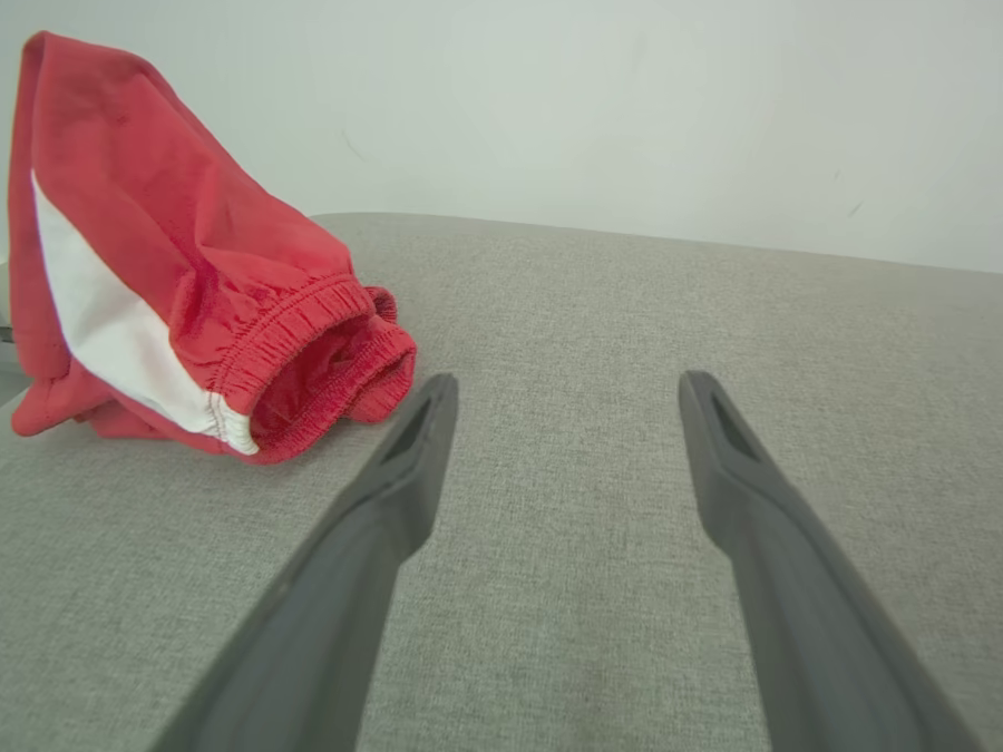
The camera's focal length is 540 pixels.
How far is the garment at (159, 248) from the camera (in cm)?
21.5
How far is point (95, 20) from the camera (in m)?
0.578
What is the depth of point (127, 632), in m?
0.178
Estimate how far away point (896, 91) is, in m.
0.538
